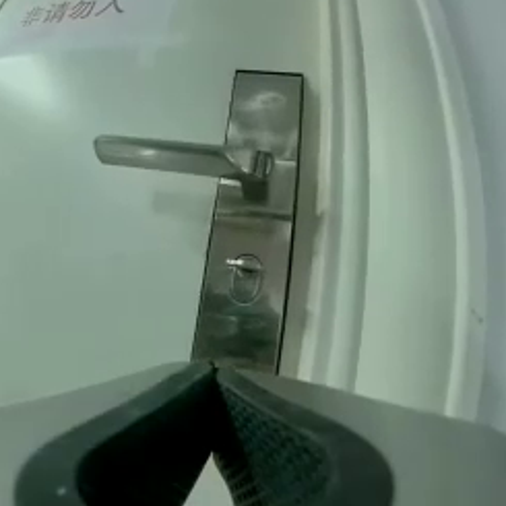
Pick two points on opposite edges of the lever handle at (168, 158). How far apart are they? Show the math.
Physical span ≈ 13.0 cm
Edges: (95, 152), (272, 168)
Span in pixels = sqrt((272 - 95)^2 + (168 - 152)^2) = 178 px
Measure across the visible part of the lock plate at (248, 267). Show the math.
Physical span ≈ 6.7 cm
Edges: (213, 212), (292, 225)
Span in pixels = sqrt((292 - 213)^2 + (225 - 212)^2) = 80 px
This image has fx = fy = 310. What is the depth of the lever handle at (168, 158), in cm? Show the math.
Depth = focal length * physical span / span in pixels = 310 * 13.0 / 178 = 22.6 cm
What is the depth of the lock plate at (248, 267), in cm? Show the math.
Depth = focal length * physical span / span in pixels = 310 * 6.7 / 80 = 26.0 cm
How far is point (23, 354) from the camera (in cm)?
24.9
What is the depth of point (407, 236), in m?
0.199
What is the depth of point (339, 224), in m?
0.223
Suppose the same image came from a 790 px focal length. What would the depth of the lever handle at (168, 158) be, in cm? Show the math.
Depth = focal length * physical span / span in pixels = 790 * 13.0 / 178 = 57.7 cm
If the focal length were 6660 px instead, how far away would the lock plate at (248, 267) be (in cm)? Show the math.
Depth = focal length * physical span / span in pixels = 6660 * 6.7 / 80 = 557.8 cm
